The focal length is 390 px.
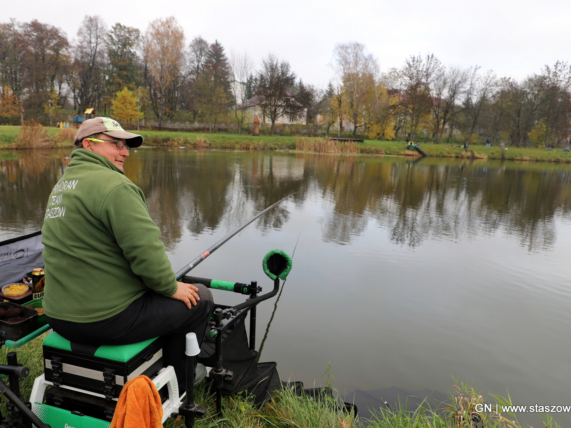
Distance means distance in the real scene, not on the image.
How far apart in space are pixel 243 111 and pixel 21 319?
147 ft

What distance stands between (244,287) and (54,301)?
1.15 meters

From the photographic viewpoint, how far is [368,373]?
318cm

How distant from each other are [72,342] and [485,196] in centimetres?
1289

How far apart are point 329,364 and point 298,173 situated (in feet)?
42.9

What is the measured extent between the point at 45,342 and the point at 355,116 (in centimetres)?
4377

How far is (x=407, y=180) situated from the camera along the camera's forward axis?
50.7ft

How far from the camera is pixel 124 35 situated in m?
44.7

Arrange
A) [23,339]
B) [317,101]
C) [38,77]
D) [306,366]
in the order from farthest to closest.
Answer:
1. [317,101]
2. [38,77]
3. [306,366]
4. [23,339]

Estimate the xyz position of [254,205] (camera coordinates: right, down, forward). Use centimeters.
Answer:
(-74, -21, 913)

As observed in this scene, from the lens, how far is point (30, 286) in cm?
246

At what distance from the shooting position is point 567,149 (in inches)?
1708

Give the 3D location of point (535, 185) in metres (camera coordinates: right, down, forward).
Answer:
(10.28, -1.16, 16.08)

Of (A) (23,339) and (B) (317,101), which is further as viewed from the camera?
(B) (317,101)

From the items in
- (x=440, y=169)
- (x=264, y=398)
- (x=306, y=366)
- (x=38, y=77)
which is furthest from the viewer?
(x=38, y=77)

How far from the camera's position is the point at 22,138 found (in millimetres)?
20725

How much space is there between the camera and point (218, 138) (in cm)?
3284

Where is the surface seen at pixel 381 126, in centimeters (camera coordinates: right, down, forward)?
(1042, -949, 4221)

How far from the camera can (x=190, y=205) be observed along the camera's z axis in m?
8.72

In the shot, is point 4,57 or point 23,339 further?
point 4,57

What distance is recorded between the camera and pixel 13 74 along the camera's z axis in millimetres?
40811

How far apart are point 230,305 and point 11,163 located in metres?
14.7

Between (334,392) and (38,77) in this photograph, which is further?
(38,77)
